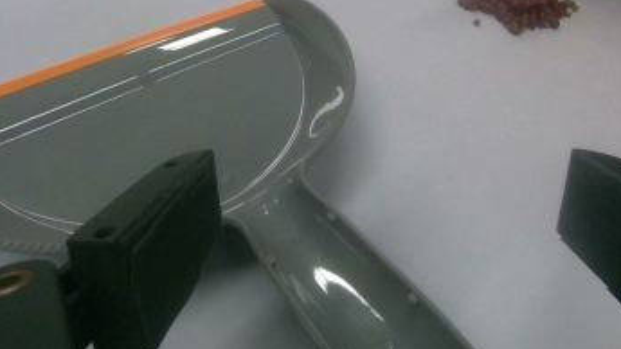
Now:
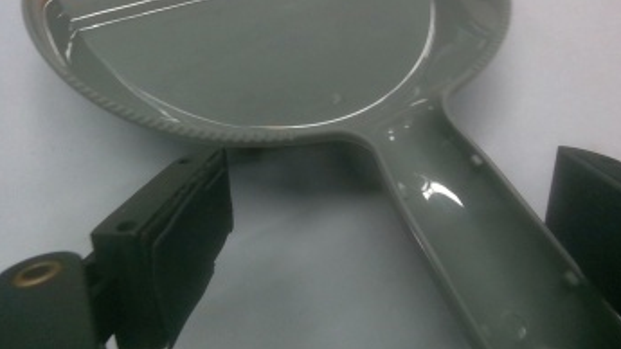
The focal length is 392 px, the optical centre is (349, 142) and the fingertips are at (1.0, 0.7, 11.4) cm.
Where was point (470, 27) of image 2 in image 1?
[331, 96]
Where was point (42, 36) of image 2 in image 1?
out of view
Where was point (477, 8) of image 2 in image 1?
[335, 77]
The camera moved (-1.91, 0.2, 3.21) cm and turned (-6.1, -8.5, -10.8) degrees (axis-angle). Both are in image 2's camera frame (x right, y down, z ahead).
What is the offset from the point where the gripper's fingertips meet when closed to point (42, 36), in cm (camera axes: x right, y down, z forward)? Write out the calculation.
In image 1: out of view, so can't triangulate
Depth by eye ≈ 14.6 cm
Right of the camera ≈ -11.6 cm
Down from the camera ≈ -4.0 cm
Offset = (right, down, depth) − fingertips = (-11.6, -4.0, 14.6) − (1.0, 0.7, 11.4) = (-12.6, -4.7, 3.2) cm
Is that point where the fingertips would close? no
